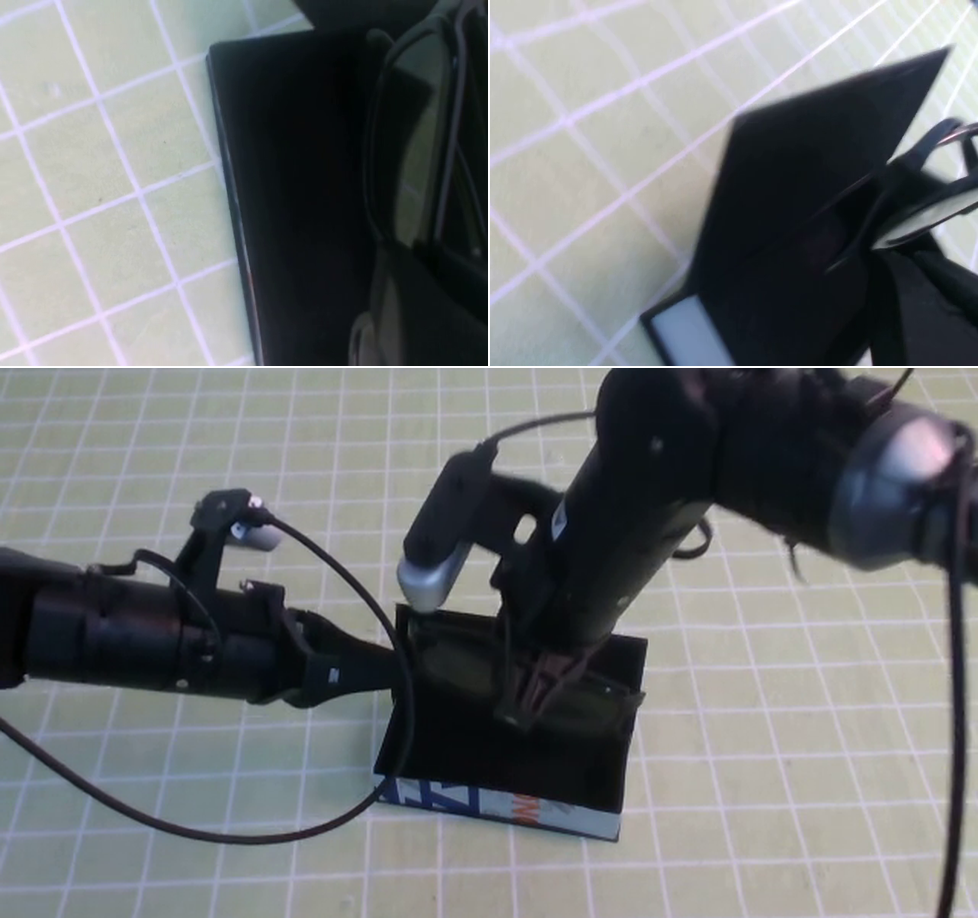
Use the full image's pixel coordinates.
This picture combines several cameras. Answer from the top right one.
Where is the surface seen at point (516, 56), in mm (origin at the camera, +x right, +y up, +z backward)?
(-88, 55, -191)

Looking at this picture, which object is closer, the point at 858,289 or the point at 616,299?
the point at 616,299

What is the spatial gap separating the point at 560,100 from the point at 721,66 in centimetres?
10.3

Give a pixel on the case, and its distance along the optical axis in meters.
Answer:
(795, 153), 0.157 meters

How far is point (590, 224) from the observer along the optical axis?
7.16 inches

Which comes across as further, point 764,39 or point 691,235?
point 764,39

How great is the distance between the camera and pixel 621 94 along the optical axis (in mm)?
216

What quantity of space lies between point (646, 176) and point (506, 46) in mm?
77

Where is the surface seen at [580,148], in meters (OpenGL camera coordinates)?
(-0.062, 0.017, -0.192)

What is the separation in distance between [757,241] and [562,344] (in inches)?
3.12

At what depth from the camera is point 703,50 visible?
26.3cm

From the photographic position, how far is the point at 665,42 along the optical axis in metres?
0.246

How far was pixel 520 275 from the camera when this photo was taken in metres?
0.160

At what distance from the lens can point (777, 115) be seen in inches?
5.23

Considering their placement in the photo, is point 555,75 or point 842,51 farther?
point 842,51

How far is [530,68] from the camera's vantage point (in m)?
0.193

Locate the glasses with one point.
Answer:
(932, 206)

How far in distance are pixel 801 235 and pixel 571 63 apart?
132 mm

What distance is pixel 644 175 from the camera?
206mm
